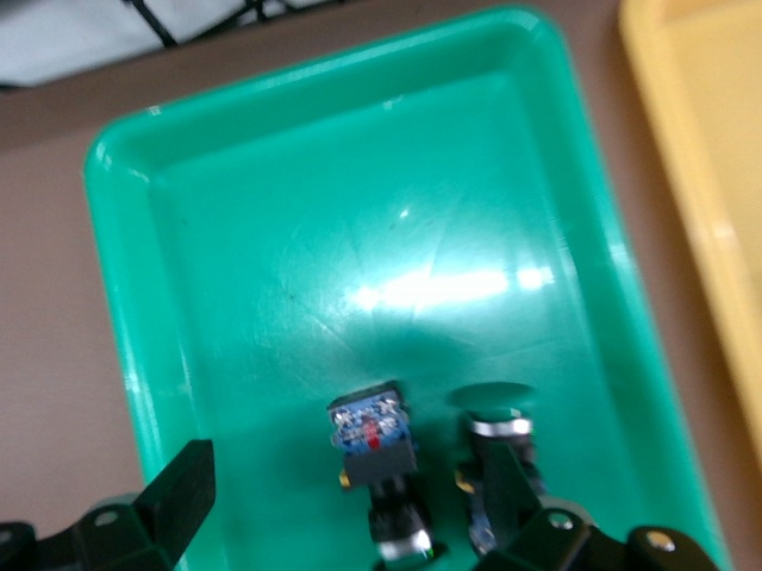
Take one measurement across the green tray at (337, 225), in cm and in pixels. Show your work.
Physical size ~ 25.2 cm
Edges: (135, 426), (638, 279)
Size in the image = sqrt((638 - 135)**2 + (426 - 279)**2) = 524 px
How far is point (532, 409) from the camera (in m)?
0.233
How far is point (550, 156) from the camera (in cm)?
23.7
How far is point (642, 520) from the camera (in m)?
0.223
